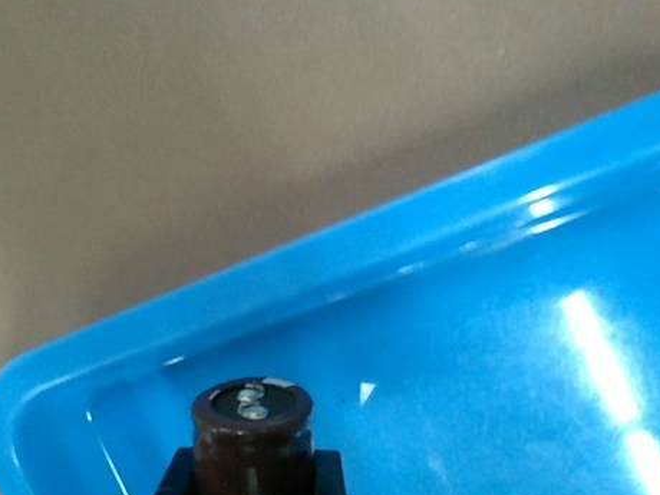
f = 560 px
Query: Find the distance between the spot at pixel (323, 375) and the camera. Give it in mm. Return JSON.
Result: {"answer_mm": 184}
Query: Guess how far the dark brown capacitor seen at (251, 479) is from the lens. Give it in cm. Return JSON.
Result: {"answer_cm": 12.1}
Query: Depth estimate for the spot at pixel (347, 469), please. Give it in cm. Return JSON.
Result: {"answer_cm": 18.8}
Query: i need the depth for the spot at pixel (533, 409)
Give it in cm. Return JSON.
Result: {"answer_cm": 17.7}
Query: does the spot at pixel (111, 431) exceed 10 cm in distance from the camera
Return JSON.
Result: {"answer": true}
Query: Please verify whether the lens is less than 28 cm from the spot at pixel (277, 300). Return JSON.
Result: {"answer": true}
